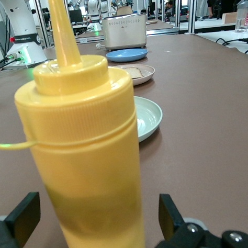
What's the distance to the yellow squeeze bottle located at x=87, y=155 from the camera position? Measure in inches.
Its depth is about 3.6 in.
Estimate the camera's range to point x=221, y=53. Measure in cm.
I'd say 88.3 cm.
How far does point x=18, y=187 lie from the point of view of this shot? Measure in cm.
I'd estimate 26.8 cm.
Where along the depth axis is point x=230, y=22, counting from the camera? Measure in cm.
212.1 cm.
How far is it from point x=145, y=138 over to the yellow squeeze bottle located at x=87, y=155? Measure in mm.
Estimated: 236 mm.
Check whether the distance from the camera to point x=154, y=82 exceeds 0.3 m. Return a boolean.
true
